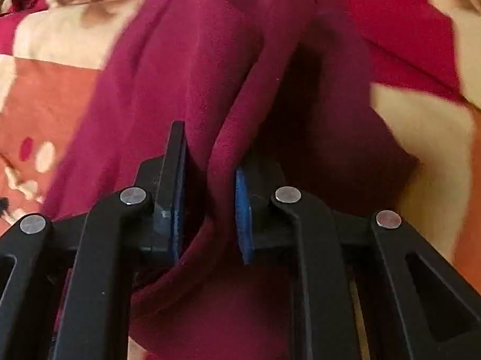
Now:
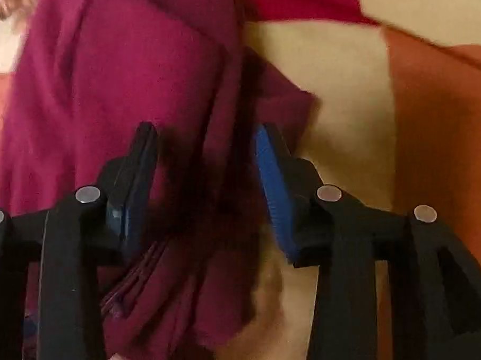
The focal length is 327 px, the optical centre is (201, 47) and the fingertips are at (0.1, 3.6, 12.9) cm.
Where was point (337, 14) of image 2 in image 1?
[438, 90]
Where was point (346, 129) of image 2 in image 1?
[432, 193]
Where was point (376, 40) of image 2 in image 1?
[465, 120]
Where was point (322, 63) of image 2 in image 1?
[420, 131]
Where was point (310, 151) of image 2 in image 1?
[403, 209]
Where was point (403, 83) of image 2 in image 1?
[480, 161]
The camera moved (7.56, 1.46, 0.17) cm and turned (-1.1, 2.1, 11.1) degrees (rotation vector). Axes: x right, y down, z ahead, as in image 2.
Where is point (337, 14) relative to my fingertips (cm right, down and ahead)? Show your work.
In image 1: (438, 90)
Lens distortion: too large to triangulate
Estimated depth ~ 17.5 cm
Right of the camera ~ 7.8 cm
Down from the camera ~ -1.9 cm
Offset = (right, down, depth) - fingertips = (7.8, -1.9, 17.5) - (0.1, 3.6, 12.9) = (7.7, -5.5, 4.6) cm
Between the fingers? no
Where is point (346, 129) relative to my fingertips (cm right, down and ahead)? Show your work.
In image 1: (432, 193)
Lens distortion: too large to triangulate
Estimated depth ~ 15.7 cm
Right of the camera ~ 7.7 cm
Down from the camera ~ 4.3 cm
Offset = (right, down, depth) - fingertips = (7.7, 4.3, 15.7) - (0.1, 3.6, 12.9) = (7.6, 0.7, 2.8) cm
Between the fingers? no
